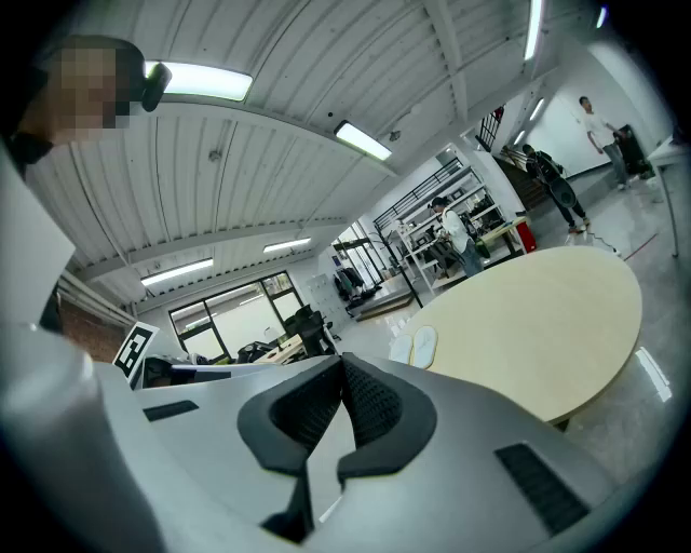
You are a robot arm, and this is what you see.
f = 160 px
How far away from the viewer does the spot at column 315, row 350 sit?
2.203 m.
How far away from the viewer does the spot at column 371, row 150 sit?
2.043 m.
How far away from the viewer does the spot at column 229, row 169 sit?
1.588 m.
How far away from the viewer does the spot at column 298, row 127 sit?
1.381 m.
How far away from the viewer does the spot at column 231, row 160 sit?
1.497 m.
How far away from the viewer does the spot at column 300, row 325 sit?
2.126 m.
